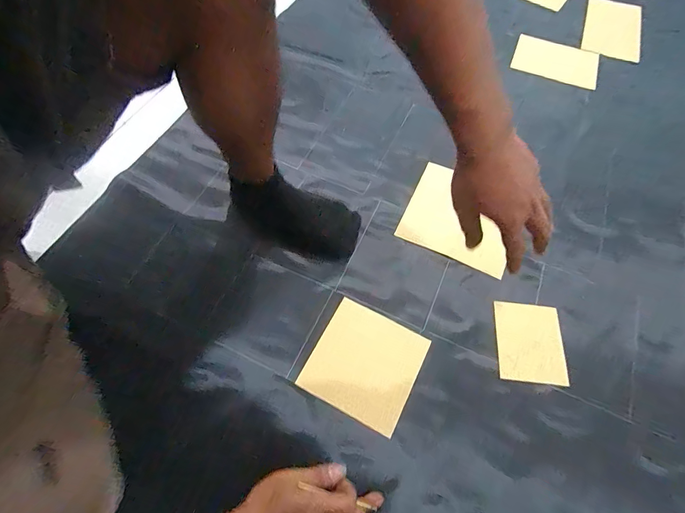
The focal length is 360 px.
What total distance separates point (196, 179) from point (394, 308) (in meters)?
0.432

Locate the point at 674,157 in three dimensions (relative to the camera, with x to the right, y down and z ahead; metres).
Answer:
(0.704, -0.210, 0.756)

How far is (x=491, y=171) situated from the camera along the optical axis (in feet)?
1.071

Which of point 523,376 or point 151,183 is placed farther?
point 151,183

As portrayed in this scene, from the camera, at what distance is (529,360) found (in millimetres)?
528

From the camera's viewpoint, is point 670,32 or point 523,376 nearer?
point 523,376

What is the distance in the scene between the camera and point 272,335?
1.805 ft

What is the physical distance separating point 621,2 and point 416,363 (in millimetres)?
1242

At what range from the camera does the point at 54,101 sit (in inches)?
11.42

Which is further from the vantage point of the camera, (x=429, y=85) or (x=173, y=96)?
(x=173, y=96)

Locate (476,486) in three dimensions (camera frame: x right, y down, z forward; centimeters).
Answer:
(20.1, 34.7, 53.6)

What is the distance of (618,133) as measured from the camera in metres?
0.764

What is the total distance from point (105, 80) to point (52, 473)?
296mm

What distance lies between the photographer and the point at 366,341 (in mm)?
539

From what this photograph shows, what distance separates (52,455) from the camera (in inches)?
8.64

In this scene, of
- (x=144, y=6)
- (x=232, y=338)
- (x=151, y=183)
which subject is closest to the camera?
(x=144, y=6)

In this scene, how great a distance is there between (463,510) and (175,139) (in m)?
0.797

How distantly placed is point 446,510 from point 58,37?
2.284 ft

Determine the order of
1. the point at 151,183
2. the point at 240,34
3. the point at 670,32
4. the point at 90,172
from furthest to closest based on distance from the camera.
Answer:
the point at 670,32 → the point at 90,172 → the point at 151,183 → the point at 240,34

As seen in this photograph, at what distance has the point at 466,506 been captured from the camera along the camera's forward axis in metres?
0.524

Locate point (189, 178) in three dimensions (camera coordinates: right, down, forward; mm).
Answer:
(-286, -145, 667)

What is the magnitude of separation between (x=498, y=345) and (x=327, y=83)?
713mm

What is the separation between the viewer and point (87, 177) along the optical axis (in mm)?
725
